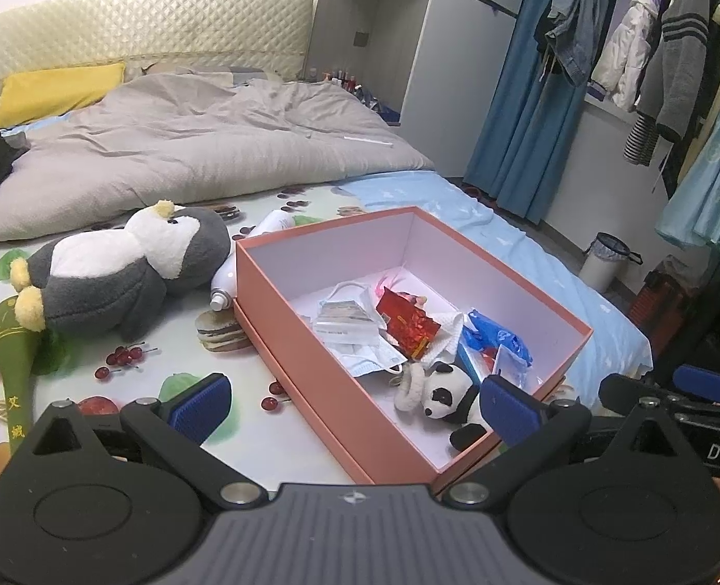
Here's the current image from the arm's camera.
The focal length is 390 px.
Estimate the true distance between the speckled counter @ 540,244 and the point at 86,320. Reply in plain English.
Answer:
I'd need a view that shows the speckled counter, and this one doesn't.
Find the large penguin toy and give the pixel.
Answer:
114,274
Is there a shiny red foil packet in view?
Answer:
yes
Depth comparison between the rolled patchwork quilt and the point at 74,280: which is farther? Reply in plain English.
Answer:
I don't see a rolled patchwork quilt.
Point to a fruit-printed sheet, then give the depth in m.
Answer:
99,372, 0.378 meters
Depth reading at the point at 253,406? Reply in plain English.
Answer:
The distance between the lens and the point at 253,406 is 0.403 meters.
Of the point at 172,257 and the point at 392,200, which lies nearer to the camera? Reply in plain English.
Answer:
Measured from the camera, the closer of the point at 172,257 and the point at 392,200 is the point at 172,257.
